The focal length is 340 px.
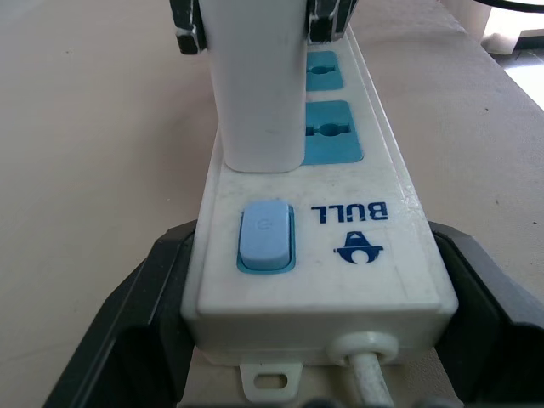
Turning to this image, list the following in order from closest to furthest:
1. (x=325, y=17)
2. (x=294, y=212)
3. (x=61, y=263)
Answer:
(x=325, y=17), (x=294, y=212), (x=61, y=263)

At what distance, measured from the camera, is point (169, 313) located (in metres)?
0.064

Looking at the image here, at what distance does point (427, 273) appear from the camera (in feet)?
0.223

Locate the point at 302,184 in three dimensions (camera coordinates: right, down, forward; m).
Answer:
(0.008, -0.006, 0.089)

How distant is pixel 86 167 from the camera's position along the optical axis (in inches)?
5.81

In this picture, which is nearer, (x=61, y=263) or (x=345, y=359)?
(x=345, y=359)

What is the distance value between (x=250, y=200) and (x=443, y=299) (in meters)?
0.049

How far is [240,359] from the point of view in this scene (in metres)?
0.082

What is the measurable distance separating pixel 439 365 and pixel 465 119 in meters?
0.115

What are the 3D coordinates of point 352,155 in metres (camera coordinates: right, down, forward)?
(0.022, -0.014, 0.095)

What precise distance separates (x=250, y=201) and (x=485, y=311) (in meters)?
0.055

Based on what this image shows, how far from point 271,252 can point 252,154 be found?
0.029m

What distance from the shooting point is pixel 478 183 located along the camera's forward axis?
125 mm

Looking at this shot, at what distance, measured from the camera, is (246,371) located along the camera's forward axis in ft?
0.275

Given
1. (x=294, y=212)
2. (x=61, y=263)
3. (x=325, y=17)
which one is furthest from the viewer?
(x=61, y=263)

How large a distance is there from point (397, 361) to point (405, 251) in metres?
0.028

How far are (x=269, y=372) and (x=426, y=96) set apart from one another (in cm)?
14.9

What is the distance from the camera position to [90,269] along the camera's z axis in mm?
111

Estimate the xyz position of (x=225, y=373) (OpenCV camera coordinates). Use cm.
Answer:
(-1.2, 4.3, 8.5)

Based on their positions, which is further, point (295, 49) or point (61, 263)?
point (61, 263)

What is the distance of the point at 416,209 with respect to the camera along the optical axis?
3.16 inches

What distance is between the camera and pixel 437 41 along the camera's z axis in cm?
20.5
